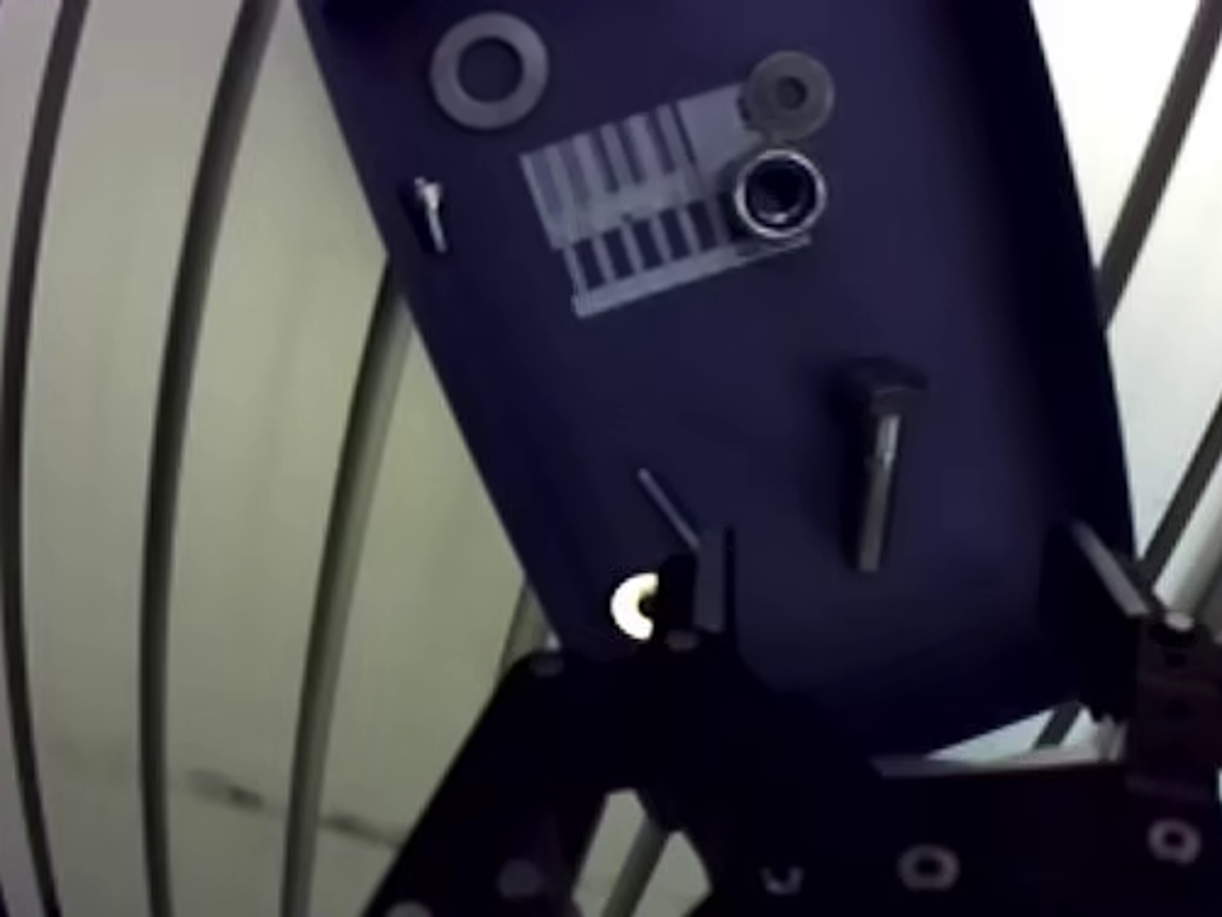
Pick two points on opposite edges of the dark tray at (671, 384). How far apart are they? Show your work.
Real span: about 12.8 cm
Edge pixels: (451, 404), (1092, 288)
Span in pixels = sqrt((1092 - 451)^2 + (404 - 288)^2) = 651 px
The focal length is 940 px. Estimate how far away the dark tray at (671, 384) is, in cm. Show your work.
Distance = focal length * real span / span in pixels = 940 * 12.8 / 651 = 18.5 cm
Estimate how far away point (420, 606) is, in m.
0.219
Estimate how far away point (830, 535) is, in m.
0.213
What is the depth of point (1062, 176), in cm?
16.5
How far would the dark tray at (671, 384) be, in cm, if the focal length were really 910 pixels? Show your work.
Distance = focal length * real span / span in pixels = 910 * 12.8 / 651 = 17.9 cm
